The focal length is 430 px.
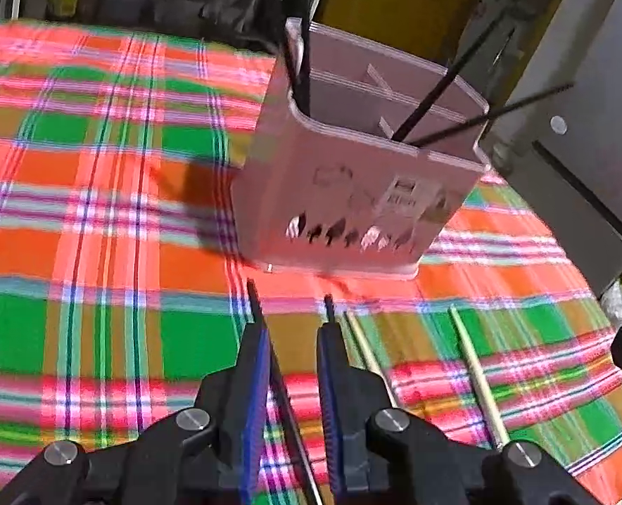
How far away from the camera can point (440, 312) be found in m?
0.323

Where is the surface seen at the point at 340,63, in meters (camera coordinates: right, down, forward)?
(0.022, -0.135, 0.290)

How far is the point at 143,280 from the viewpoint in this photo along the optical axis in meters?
0.241

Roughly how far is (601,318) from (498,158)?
2.646 metres

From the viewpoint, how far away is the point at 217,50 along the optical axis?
1.819 ft

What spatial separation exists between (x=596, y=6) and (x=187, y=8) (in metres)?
2.620

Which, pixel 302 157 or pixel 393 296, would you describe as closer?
pixel 302 157

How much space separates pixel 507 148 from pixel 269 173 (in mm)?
3099

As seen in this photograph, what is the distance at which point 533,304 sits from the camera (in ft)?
1.220

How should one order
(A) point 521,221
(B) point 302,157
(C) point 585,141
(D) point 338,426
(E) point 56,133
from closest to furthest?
(D) point 338,426, (B) point 302,157, (E) point 56,133, (A) point 521,221, (C) point 585,141

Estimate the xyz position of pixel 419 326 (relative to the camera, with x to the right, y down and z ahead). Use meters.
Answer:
(0.078, 0.054, 0.303)

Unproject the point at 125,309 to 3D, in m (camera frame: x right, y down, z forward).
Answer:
(-0.102, 0.033, 0.223)

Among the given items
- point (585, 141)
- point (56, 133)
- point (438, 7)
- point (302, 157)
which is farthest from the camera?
point (438, 7)

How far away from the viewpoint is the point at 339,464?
73 millimetres

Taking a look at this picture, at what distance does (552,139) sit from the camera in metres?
1.152

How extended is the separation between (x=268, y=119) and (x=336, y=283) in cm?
12.3

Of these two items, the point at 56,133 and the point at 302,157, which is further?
the point at 56,133

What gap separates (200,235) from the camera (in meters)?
0.286

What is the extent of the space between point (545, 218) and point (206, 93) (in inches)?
45.59

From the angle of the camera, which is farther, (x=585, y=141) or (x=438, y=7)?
(x=438, y=7)

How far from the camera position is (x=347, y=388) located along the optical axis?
92mm

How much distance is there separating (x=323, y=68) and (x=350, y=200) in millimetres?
101

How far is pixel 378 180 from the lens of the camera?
260 millimetres
